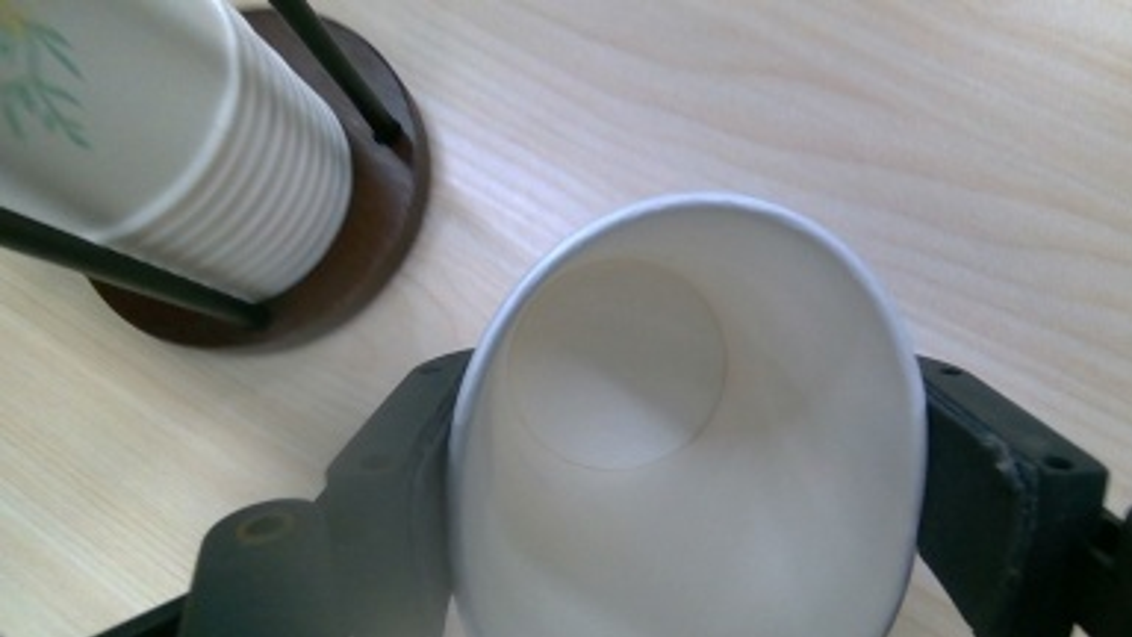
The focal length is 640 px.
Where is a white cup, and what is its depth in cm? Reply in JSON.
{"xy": [688, 432], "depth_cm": 15.9}
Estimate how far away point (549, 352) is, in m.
0.14
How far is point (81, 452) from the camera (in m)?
0.19
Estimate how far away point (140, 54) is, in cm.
11.4
